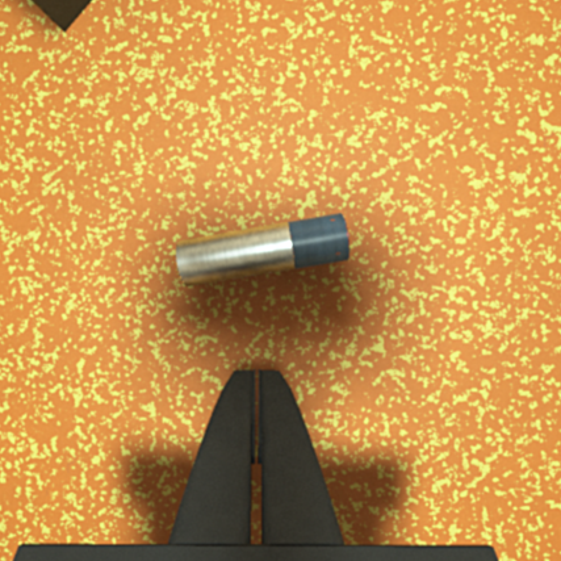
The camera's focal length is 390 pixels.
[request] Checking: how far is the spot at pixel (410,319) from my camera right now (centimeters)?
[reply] Approximately 12.5 centimeters
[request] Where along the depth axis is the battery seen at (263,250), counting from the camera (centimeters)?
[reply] Approximately 11.1 centimeters
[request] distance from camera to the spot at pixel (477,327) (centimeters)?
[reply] Approximately 12.4 centimeters
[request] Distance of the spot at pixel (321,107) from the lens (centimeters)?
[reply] Approximately 12.4 centimeters
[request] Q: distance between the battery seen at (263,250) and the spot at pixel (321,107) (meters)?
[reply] Approximately 0.051 meters
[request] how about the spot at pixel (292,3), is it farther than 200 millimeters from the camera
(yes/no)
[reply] No
